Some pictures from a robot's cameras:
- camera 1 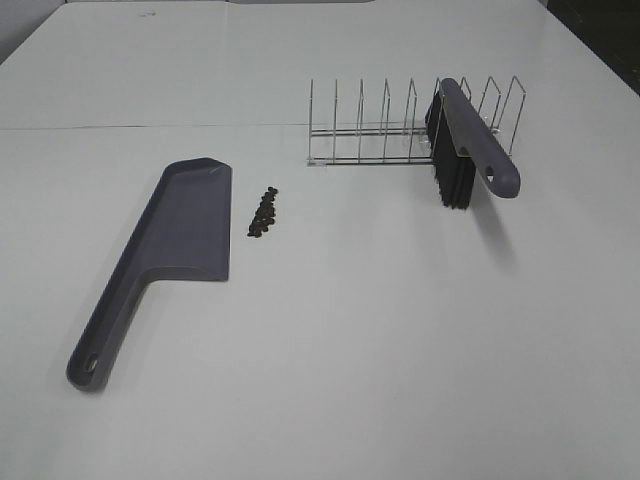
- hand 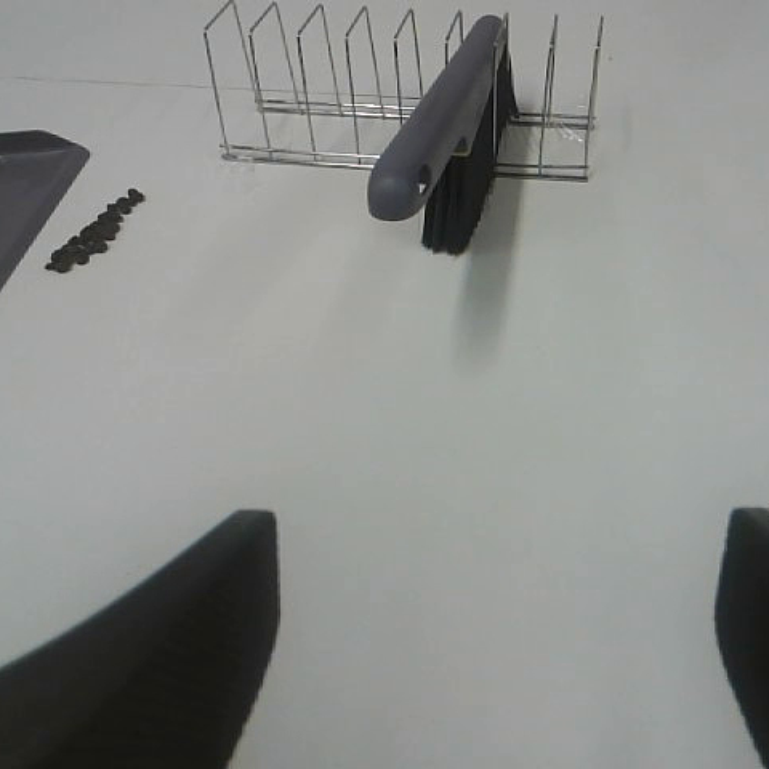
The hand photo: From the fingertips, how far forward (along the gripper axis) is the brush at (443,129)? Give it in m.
0.375 m along the approach axis.

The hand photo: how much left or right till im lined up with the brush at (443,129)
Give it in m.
Close to 0.024 m left.

